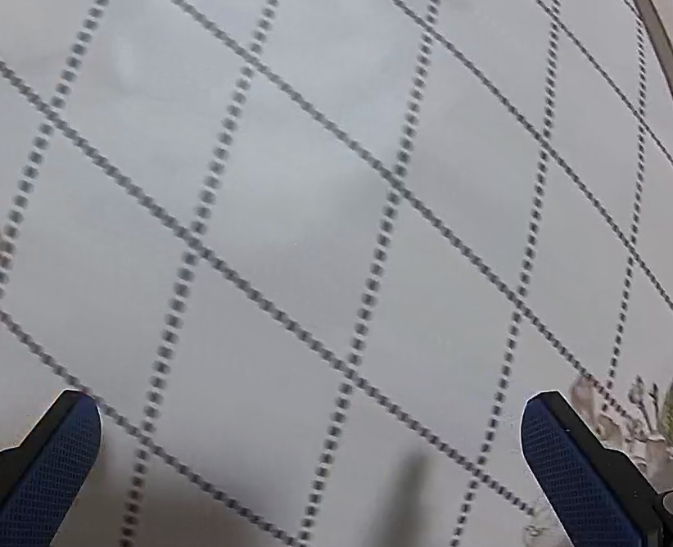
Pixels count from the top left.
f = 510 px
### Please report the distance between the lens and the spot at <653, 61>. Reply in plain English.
205 mm or so.

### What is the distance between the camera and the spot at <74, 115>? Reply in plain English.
138 mm or so.

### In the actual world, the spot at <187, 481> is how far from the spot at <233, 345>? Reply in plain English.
~47 mm

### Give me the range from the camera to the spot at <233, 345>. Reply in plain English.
Depth: 150 mm.

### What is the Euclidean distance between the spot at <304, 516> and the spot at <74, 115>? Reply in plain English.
roughly 149 mm

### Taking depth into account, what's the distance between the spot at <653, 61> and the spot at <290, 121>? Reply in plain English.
That's roughly 195 mm.

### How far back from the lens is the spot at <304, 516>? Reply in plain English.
It's 153 mm away.

